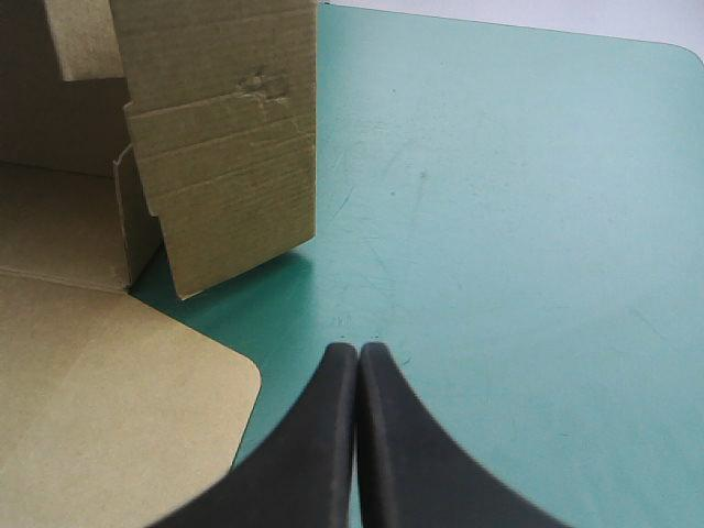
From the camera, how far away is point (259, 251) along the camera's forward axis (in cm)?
33.3

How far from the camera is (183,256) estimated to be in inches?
11.70

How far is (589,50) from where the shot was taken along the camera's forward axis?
650 millimetres

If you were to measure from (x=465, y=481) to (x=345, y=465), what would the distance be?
0.67 inches

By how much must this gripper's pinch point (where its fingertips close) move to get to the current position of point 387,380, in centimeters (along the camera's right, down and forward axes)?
(0.5, -0.6, -2.3)

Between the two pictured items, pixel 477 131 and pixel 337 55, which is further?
pixel 337 55

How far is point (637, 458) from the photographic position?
27.6 cm

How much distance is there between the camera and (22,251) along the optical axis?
354mm

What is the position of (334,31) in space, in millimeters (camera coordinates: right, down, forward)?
(-19, -247, 652)

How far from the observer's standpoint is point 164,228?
0.914 feet

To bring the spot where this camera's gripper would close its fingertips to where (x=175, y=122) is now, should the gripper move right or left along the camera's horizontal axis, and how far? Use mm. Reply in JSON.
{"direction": "left", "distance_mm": 81}

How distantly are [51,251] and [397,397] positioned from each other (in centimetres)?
33.2

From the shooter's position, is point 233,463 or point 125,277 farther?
point 125,277

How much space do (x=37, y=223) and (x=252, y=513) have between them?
0.38 metres

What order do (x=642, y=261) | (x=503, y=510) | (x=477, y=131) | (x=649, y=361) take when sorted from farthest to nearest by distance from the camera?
(x=477, y=131) → (x=642, y=261) → (x=649, y=361) → (x=503, y=510)

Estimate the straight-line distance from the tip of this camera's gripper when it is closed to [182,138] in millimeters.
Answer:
175

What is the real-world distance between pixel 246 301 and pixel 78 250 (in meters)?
0.12

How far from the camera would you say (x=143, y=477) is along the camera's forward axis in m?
0.25

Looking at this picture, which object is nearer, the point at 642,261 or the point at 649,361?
the point at 649,361

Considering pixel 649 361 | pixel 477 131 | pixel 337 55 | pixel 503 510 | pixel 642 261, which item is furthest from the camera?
pixel 337 55

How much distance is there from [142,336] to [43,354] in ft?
0.17

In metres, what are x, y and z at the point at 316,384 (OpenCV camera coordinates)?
(-0.006, 0.026, 0.098)

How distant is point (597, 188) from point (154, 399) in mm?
364

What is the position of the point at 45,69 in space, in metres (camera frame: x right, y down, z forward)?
(-0.200, -0.111, 0.359)

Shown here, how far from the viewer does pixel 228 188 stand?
0.948ft

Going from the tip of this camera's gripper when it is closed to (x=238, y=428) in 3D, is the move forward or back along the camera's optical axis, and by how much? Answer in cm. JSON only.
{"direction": "forward", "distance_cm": 15.1}

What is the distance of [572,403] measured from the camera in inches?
11.66
